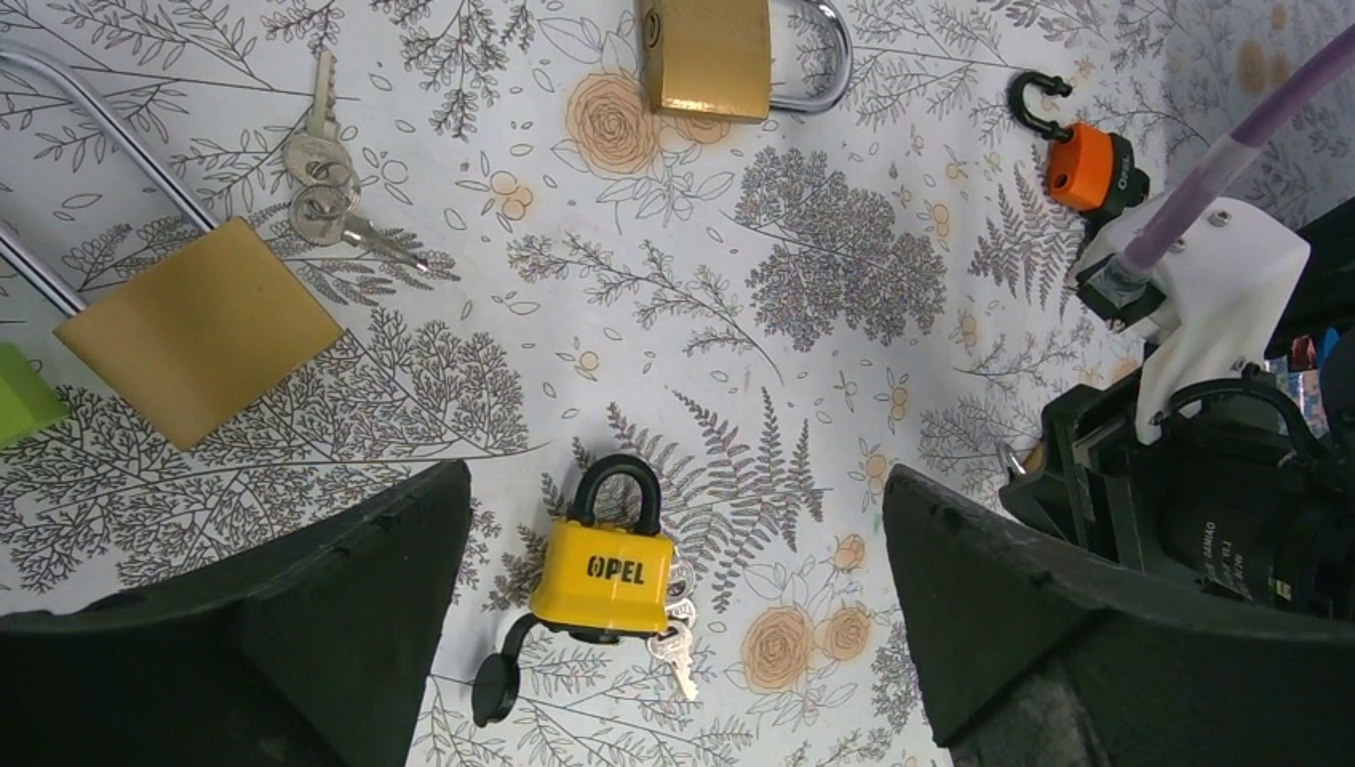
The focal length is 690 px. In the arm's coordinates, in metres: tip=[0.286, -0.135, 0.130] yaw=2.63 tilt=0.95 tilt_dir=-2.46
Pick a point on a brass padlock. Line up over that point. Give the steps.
Brass padlock: pixel (213, 323)
Where the gripper would land: (522, 435)
Offset right in the image ≈ -0.096 m
Offset up in the image ≈ 0.036 m
Image right, in the arm's axes = (cos(yaw), sin(yaw)) = (cos(2.63), sin(2.63)) = (-0.872, 0.490)
Image up, in the arm's axes = (-sin(yaw), cos(yaw)) = (-0.490, -0.872)
Move = offset right × image right + offset up × image up = -0.096 × (-0.872, 0.490) + 0.036 × (-0.490, -0.872) = (0.066, -0.078) m
Target = tip + move = (0.286, -0.135) + (0.066, -0.078) = (0.352, -0.213) m
Length of the move = √(0.066² + (-0.078)²) = 0.102 m
Lined up before moving (within 0.02 m)? 0.102 ≥ 0.02, so no
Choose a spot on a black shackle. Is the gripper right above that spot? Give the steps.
Black shackle: pixel (619, 464)
Where the gripper would land: (522, 435)
Offset right in the image ≈ 0.034 m
Offset up in the image ≈ -0.011 m
Image right, in the arm's axes = (cos(yaw), sin(yaw)) = (cos(2.63), sin(2.63)) = (-0.872, 0.490)
Image up, in the arm's axes = (-sin(yaw), cos(yaw)) = (-0.490, -0.872)
Move = offset right × image right + offset up × image up = 0.034 × (-0.872, 0.490) + (-0.011) × (-0.490, -0.872) = (-0.024, 0.026) m
Target = tip + move = (0.286, -0.135) + (-0.024, 0.026) = (0.262, -0.109) m
Length of the move = √((-0.024)² + 0.026²) = 0.035 m
Lined up (within 0.02 m)? 0.035 ≥ 0.02, so no
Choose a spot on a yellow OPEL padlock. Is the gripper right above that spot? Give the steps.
Yellow OPEL padlock: pixel (600, 598)
Where the gripper would land: (522, 435)
Offset right in the image ≈ 0.020 m
Offset up in the image ≈ -0.056 m
Image right, in the arm's axes = (cos(yaw), sin(yaw)) = (cos(2.63), sin(2.63)) = (-0.872, 0.490)
Image up, in the arm's axes = (-sin(yaw), cos(yaw)) = (-0.490, -0.872)
Move = offset right × image right + offset up × image up = 0.020 × (-0.872, 0.490) + (-0.056) × (-0.490, -0.872) = (0.010, 0.059) m
Target = tip + move = (0.286, -0.135) + (0.010, 0.059) = (0.296, -0.076) m
Length of the move = √(0.010² + 0.059²) = 0.060 m
Lined up (within 0.02 m)? 0.060 ≥ 0.02, so no
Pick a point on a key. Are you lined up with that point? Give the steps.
Key: pixel (326, 224)
Where the gripper would land: (522, 435)
Offset right in the image ≈ -0.066 m
Offset up in the image ≈ 0.071 m
Image right, in the arm's axes = (cos(yaw), sin(yaw)) = (cos(2.63), sin(2.63)) = (-0.872, 0.490)
Image up, in the arm's axes = (-sin(yaw), cos(yaw)) = (-0.490, -0.872)
Move = offset right × image right + offset up × image up = -0.066 × (-0.872, 0.490) + 0.071 × (-0.490, -0.872) = (0.023, -0.094) m
Target = tip + move = (0.286, -0.135) + (0.023, -0.094) = (0.309, -0.229) m
Length of the move = √(0.023² + (-0.094)²) = 0.097 m
Lined up (within 0.02 m)? 0.097 ≥ 0.02, so no
